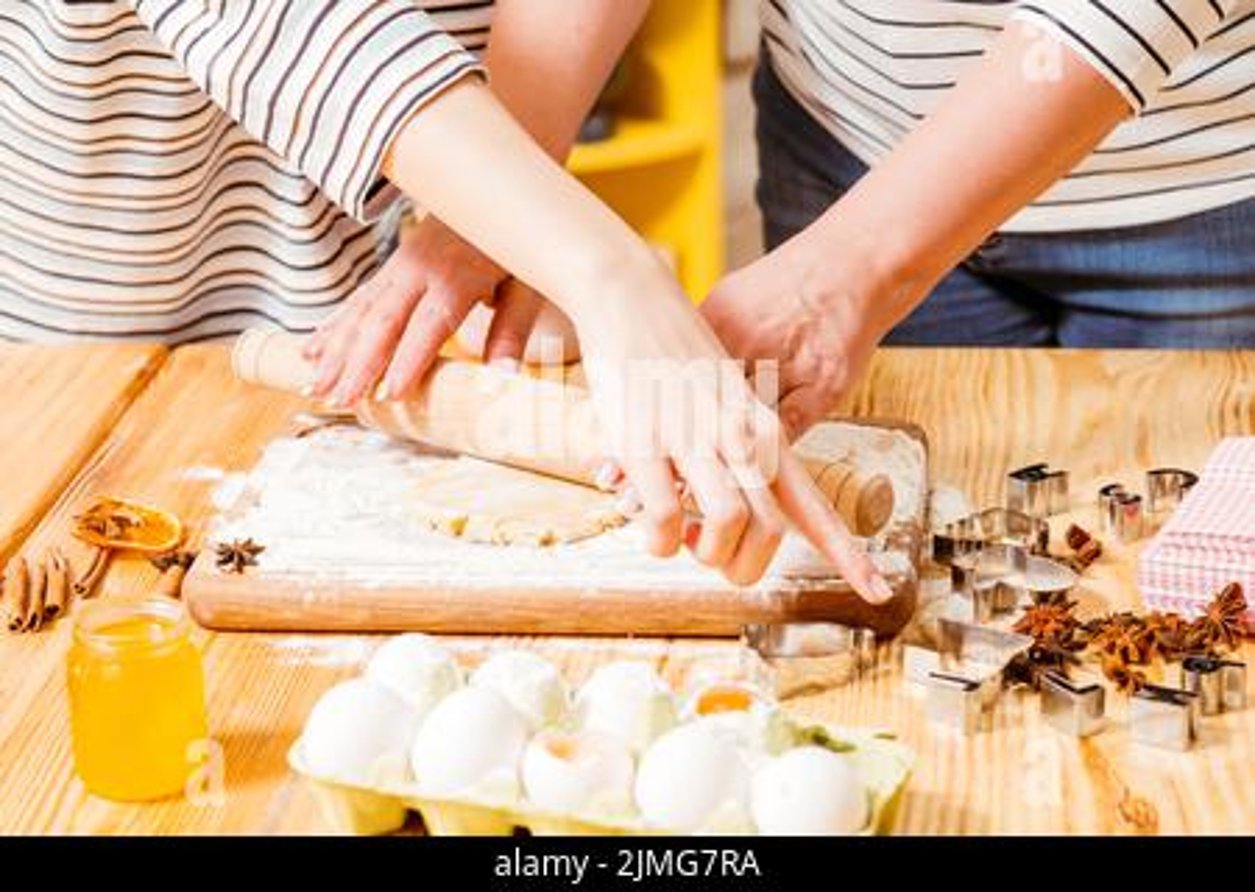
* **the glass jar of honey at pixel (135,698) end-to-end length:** 0.08 m
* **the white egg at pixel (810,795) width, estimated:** 0.04 m
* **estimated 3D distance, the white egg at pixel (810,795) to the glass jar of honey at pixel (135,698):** 0.28 m
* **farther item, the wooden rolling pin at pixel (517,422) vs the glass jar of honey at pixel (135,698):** The wooden rolling pin
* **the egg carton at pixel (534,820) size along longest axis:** 0.23 m
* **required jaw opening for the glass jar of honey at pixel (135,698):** 0.05 m
